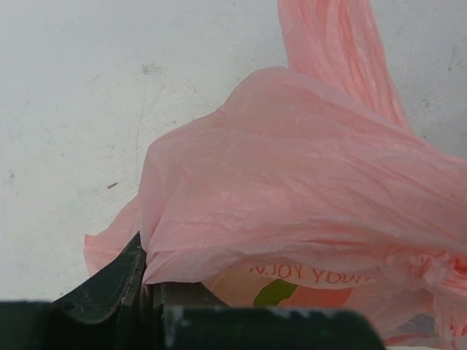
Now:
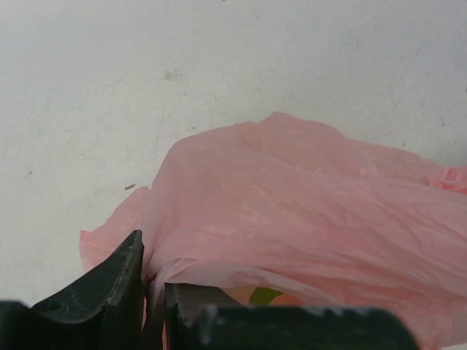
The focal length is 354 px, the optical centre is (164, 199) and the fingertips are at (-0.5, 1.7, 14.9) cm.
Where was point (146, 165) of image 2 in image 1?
[127, 162]
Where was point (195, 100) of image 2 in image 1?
[174, 93]
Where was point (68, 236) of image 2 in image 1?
[52, 238]
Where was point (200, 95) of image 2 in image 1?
[179, 88]
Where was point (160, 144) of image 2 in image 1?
[140, 140]
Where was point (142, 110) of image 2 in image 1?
[121, 106]
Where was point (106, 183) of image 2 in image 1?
[88, 183]
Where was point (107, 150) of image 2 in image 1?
[87, 149]
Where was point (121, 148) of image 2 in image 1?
[102, 146]
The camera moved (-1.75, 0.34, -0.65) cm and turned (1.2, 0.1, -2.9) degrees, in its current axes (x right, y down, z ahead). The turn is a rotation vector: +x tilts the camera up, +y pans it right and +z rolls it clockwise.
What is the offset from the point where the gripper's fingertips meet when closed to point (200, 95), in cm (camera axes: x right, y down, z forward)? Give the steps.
Same point in image 1: (179, 88)
Lens distortion: small
Without the rotation = (179, 88) rotated by (-1.2, -0.1, 2.9) degrees = (184, 97)
Disparity in x = 184 - 200 = -16 px
Pixels from centre = 184 - 164 = 20 px
Depth = (focal length * move right - pixels from centre * move ahead) / disparity = (354 * (-1.75) - 20 * (-0.65)) / (-16) = (-619.5 - (-13)) / (-16) = -606.5 / (-16) = 37.9 cm
Right of the camera = (x - centre x) * depth / focal length = (200 - 164) * 37.9 / 354 = 3.9 cm
Down from the camera = (y - centre y) * depth / focal length = (95 - 199) * 37.9 / 354 = -11.1 cm
Offset = (right, down, depth) - fingertips = (3.9, -11.1, 37.9) - (-0.5, 1.7, 14.9) = (4.4, -12.8, 23.0) cm
Between the fingers? no
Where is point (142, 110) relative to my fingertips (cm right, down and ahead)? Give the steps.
Same point in image 1: (121, 106)
Lens distortion: small
Without the rotation = (121, 106) rotated by (-1.2, -0.1, 2.9) degrees = (125, 112)
Disparity in x = 125 - 142 = -17 px
Pixels from centre = 125 - 164 = -39 px
Depth = (focal length * move right - pixels from centre * move ahead) / disparity = (354 * (-1.75) - (-39) * (-0.65)) / (-17) = (-619.5 - 25.35) / (-17) = -644.85 / (-17) = 37.9 cm
Right of the camera = (x - centre x) * depth / focal length = (142 - 164) * 37.9 / 354 = -2.4 cm
Down from the camera = (y - centre y) * depth / focal length = (110 - 199) * 37.9 / 354 = -9.5 cm
Offset = (right, down, depth) - fingertips = (-2.4, -9.5, 37.9) - (-0.5, 1.7, 14.9) = (-1.9, -11.2, 23.0) cm
Between the fingers? no
